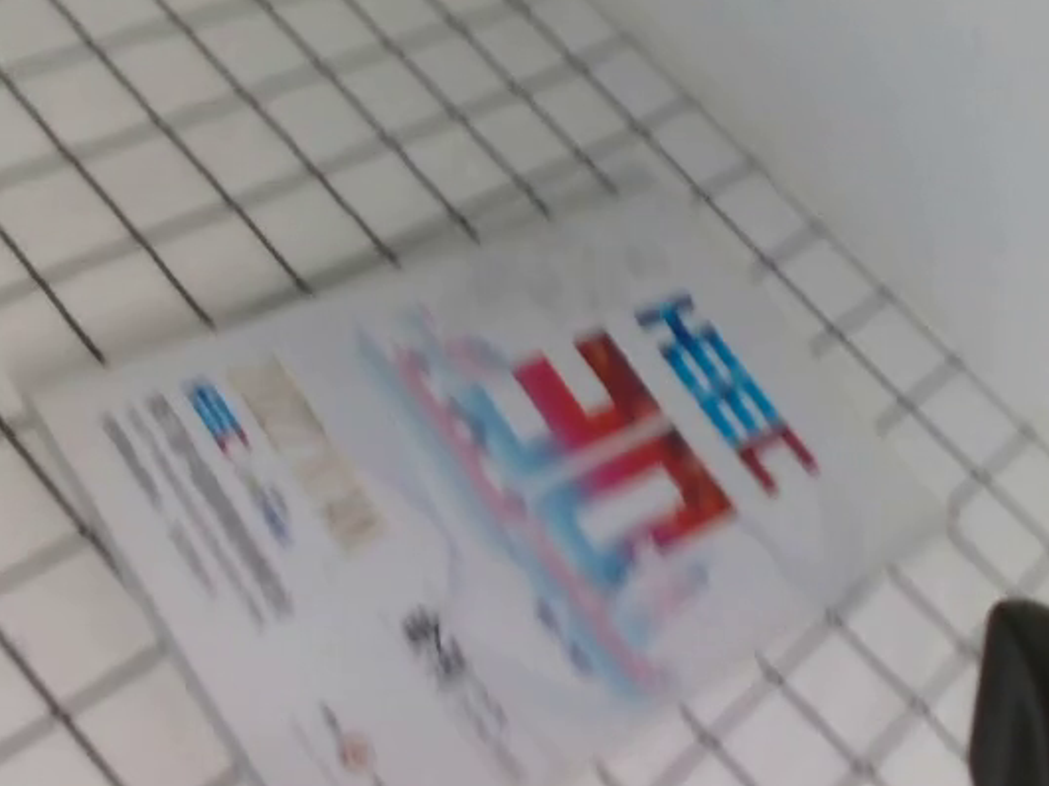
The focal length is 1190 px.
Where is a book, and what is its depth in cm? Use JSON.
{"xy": [445, 518], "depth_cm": 42.9}
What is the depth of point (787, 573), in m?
0.47
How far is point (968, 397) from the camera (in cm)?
55.8
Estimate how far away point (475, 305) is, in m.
0.48
